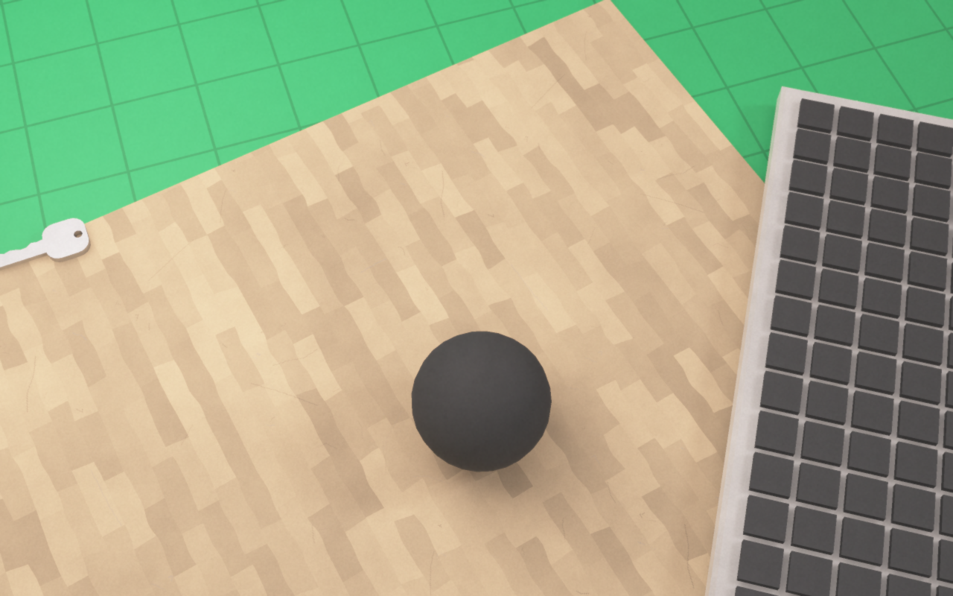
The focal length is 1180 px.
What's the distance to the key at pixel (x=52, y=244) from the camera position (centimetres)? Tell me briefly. Approximately 54.1 centimetres.
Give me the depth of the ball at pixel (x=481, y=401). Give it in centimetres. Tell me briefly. Estimated at 45.0 centimetres.
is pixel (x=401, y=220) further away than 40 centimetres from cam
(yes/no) yes
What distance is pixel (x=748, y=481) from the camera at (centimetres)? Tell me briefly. About 47.9 centimetres from the camera.
